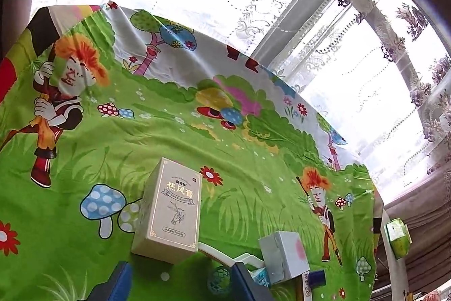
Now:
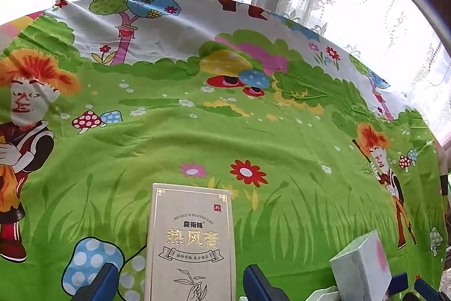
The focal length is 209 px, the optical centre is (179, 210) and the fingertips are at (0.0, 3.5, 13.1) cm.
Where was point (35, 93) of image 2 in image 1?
[81, 74]
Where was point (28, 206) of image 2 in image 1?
[59, 151]
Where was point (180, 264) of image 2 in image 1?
[172, 199]
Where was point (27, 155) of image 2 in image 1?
[60, 117]
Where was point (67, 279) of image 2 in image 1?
[84, 205]
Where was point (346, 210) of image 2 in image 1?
[277, 218]
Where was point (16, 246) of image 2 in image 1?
[44, 176]
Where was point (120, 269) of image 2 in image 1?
[122, 208]
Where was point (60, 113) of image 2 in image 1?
[91, 96]
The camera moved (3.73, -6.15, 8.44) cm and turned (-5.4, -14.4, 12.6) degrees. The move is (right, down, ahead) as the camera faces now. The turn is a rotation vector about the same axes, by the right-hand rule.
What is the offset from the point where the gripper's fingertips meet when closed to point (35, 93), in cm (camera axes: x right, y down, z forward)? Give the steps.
Match in image 1: (81, 74)
Lens distortion: too large to triangulate
Estimated depth ≈ 17.2 cm
Right of the camera ≈ -16.9 cm
Down from the camera ≈ -13.8 cm
From the fingertips = (right, down, depth) − fingertips = (-16.9, -13.8, 17.2) − (0.0, 3.5, 13.1) = (-16.9, -17.3, 4.1) cm
Is that point where the fingertips would close? no
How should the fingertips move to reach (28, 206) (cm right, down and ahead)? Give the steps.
Match in image 1: (59, 151)
Lens distortion: too large to triangulate
Estimated depth ≈ 15.5 cm
Right of the camera ≈ -14.0 cm
Down from the camera ≈ -0.4 cm
From the fingertips = (right, down, depth) − fingertips = (-14.0, -0.4, 15.5) − (0.0, 3.5, 13.1) = (-14.0, -3.9, 2.4) cm
Is that point where the fingertips would close? no
